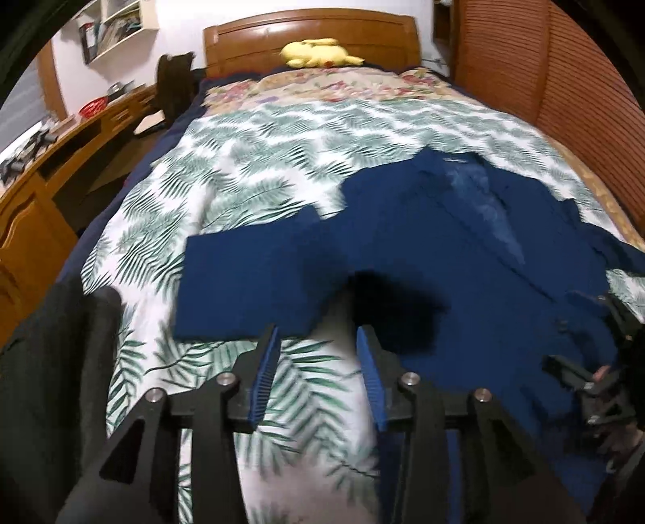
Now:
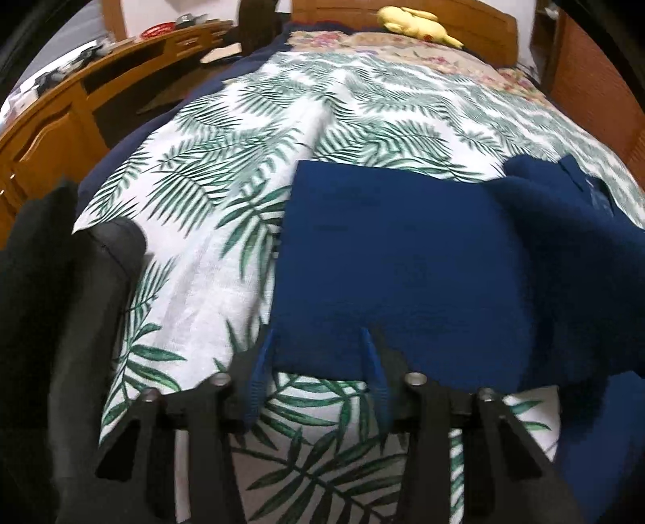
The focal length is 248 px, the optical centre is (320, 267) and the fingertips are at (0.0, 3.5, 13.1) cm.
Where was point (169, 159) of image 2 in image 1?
[124, 242]
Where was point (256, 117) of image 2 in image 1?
[173, 200]
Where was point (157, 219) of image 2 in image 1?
[124, 283]
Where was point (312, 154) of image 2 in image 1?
[199, 228]
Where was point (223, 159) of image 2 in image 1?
[155, 239]
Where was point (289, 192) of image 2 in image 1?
[184, 256]
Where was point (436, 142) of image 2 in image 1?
[283, 189]
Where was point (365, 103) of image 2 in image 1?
[245, 167]
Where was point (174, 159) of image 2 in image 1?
[126, 241]
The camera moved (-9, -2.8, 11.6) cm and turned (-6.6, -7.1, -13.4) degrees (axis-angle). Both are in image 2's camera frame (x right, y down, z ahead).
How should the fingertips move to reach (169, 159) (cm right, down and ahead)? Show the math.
Match in image 1: (124, 242)
Lens distortion: large, but it has little effect on this depth
With the camera's turn undone = (124, 242) rotated by (6.6, 7.1, 13.4) degrees = (178, 177)
Disparity in y = 177 - 159 = 18 px
Pixels from centre = 177 - 267 = -90 px
Depth = (focal length * move down - pixels from centre * move ahead) / disparity = (248 * (-2.8) - (-90) * 11.6) / 18 = (-694.4 - (-1044)) / 18 = 349.6 / 18 = 19.4 cm
Right of the camera: about -14.9 cm
Down from the camera: about -10.6 cm
From the fingertips = (right, down, depth) - fingertips = (-14.9, -10.6, 19.4) - (0.0, 3.5, 13.1) = (-14.9, -14.1, 6.3) cm
Would the fingertips close on that exact spot? no
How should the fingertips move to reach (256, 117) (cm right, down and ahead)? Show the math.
Match in image 1: (173, 200)
Lens distortion: too large to triangulate
Estimated depth: about 23.5 cm
Right of the camera: about -7.2 cm
Down from the camera: about -16.8 cm
From the fingertips = (right, down, depth) - fingertips = (-7.2, -16.8, 23.5) - (0.0, 3.5, 13.1) = (-7.2, -20.3, 10.4) cm
Would the fingertips close on that exact spot? no
